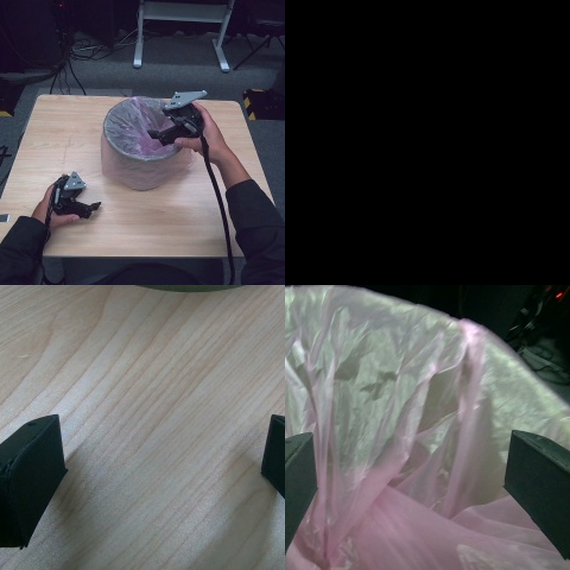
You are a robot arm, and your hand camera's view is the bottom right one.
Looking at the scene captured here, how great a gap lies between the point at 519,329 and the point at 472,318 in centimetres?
34.9

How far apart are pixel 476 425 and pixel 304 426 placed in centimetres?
9.3

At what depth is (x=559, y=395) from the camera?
162.3 centimetres

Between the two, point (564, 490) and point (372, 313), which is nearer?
point (564, 490)

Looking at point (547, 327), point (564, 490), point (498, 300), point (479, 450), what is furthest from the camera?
point (547, 327)

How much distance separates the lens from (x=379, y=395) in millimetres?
136

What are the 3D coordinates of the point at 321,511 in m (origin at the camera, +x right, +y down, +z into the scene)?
(-0.055, 0.043, 0.126)

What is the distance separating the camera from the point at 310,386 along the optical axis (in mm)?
120

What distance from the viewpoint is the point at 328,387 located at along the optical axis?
0.124 meters

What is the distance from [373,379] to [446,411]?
0.160ft

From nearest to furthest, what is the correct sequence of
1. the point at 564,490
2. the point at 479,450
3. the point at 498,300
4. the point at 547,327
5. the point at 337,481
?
the point at 564,490, the point at 337,481, the point at 479,450, the point at 498,300, the point at 547,327

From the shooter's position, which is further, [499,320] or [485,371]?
[499,320]

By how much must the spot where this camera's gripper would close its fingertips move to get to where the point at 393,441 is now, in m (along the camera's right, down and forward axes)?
(-0.010, 0.001, 0.023)

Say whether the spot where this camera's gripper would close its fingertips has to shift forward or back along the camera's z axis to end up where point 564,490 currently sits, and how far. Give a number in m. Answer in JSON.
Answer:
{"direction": "back", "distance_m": 0.038}

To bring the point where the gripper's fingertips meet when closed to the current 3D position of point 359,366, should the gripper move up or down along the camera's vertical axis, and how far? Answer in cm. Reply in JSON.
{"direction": "up", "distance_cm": 3.9}

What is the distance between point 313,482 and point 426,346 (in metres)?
0.102

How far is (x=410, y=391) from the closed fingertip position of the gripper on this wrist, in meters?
0.039

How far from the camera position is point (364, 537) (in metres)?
0.129

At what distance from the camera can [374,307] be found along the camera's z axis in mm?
143

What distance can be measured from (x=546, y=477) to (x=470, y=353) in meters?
0.098

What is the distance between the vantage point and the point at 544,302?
166.2 centimetres

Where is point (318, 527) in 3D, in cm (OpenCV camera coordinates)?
(-5.6, 5.2, 12.6)

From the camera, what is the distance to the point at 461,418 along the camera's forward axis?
15.7 centimetres

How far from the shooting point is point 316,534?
125mm

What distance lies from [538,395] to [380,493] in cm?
9.9

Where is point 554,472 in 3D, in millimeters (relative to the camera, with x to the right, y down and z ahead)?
(35, 12, 78)

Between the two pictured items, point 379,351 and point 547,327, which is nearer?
point 379,351
